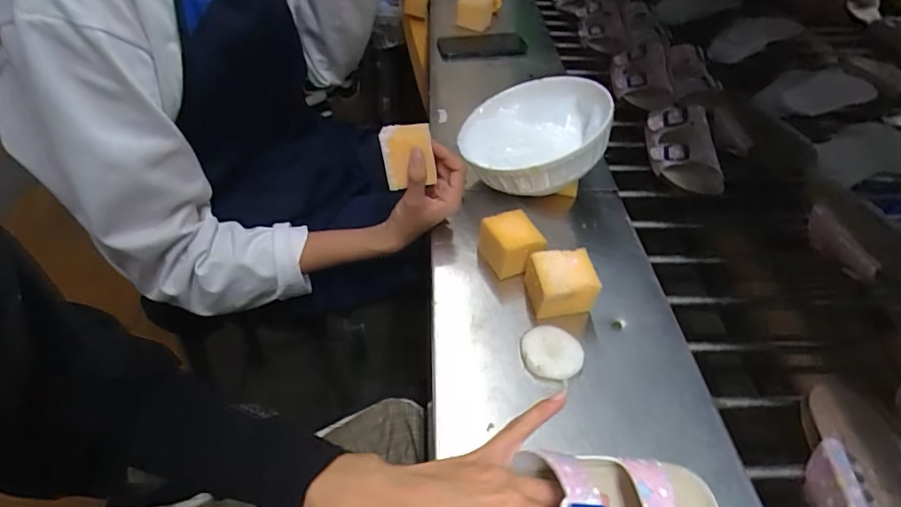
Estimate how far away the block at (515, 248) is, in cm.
51.7
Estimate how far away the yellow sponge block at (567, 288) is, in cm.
47.8
